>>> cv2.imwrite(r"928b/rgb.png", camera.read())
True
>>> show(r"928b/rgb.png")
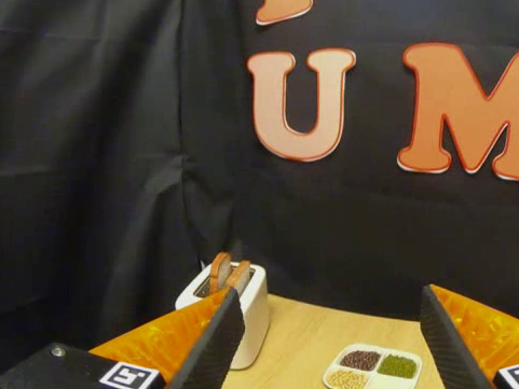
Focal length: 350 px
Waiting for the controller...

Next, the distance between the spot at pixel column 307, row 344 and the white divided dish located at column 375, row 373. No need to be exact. 168 millimetres
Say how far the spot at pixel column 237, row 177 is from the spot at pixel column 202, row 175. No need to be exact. 125 millimetres
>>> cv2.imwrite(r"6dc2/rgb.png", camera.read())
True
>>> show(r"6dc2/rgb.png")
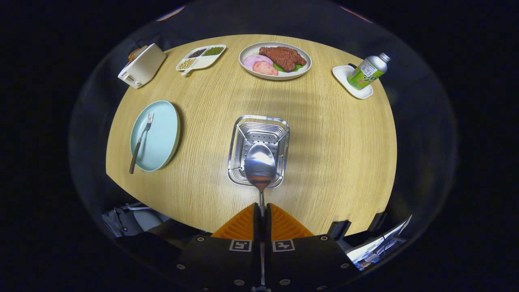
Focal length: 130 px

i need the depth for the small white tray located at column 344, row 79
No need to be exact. 285 millimetres
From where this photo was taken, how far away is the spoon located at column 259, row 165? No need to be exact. 159 millimetres
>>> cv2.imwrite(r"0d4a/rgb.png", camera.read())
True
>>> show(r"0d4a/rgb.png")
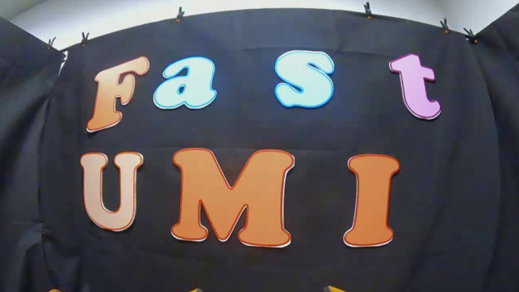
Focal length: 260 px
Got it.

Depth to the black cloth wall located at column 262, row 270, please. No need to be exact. 689 millimetres
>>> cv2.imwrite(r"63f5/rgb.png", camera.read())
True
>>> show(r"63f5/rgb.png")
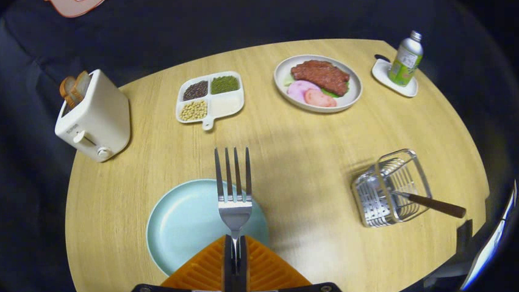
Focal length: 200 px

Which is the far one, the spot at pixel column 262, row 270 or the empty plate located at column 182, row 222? the empty plate located at column 182, row 222
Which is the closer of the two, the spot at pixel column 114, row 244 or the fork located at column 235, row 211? the fork located at column 235, row 211
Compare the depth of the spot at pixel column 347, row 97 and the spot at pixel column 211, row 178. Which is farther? the spot at pixel column 347, row 97
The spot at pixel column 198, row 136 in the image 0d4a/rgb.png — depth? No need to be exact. 801 millimetres
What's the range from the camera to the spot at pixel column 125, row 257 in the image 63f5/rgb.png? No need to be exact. 261 millimetres
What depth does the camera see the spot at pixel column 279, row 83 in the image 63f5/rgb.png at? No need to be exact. 435 millimetres
